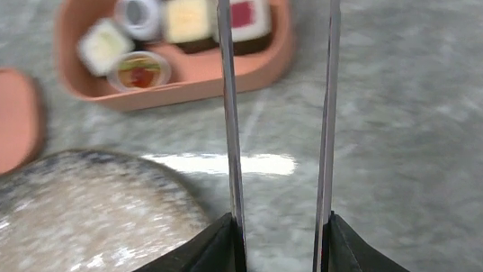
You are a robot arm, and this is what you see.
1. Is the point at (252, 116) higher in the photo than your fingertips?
yes
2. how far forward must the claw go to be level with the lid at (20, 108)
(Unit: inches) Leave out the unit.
6.9
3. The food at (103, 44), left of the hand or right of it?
left
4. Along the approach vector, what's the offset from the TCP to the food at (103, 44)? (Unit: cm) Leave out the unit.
18.9
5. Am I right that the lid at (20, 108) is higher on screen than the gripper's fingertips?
yes
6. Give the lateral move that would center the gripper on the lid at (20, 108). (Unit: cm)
left by 25.2
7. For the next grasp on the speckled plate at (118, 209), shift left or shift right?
left
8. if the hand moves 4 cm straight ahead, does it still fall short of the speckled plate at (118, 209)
yes
